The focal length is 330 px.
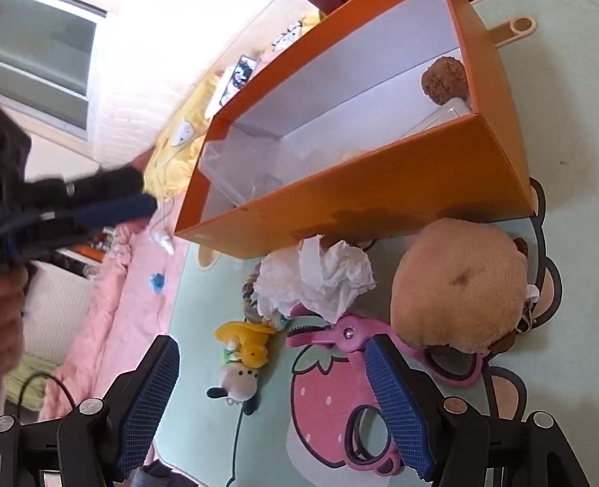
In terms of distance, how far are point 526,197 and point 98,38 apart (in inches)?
48.04

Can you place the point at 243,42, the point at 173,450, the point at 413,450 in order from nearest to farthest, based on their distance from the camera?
the point at 413,450 < the point at 173,450 < the point at 243,42

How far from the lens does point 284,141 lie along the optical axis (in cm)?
30.0

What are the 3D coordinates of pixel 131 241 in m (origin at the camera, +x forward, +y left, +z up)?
(1.619, 0.913, 0.014)

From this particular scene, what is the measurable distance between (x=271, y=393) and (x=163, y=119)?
1.33 m

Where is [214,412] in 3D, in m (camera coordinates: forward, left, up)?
(0.241, 0.069, -0.142)

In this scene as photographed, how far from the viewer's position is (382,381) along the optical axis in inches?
3.88

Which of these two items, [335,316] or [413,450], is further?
[335,316]

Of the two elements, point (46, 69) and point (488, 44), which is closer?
point (488, 44)

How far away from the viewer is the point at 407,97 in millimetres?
191

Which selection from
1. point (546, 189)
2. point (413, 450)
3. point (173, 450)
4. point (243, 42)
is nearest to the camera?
point (413, 450)

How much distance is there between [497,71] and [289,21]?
2.391 feet

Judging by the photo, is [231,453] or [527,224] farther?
[231,453]

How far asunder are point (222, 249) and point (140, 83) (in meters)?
1.10

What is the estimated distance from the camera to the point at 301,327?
198 millimetres

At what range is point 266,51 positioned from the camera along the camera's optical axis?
69.7cm

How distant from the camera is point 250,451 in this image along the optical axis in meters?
0.19

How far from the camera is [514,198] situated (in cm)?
10.7

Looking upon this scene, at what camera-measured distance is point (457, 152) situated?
9.5 cm

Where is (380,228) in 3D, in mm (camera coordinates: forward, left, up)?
(163, -41, 8)

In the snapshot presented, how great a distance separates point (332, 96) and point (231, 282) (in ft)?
0.61

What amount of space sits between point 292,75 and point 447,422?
239 mm

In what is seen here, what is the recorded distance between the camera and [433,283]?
0.350ft
